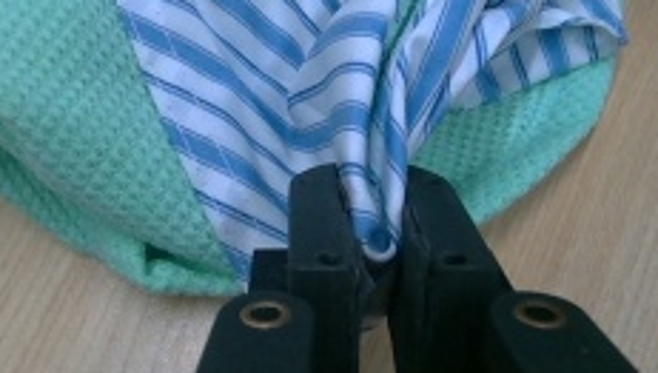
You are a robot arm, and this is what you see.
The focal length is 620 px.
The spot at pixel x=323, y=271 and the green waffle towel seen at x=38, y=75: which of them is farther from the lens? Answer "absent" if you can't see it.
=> green waffle towel seen at x=38, y=75
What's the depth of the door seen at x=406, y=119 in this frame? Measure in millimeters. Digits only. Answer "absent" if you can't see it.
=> absent
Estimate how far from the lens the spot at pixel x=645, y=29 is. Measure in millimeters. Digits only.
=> 149
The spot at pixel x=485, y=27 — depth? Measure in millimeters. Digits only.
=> 103
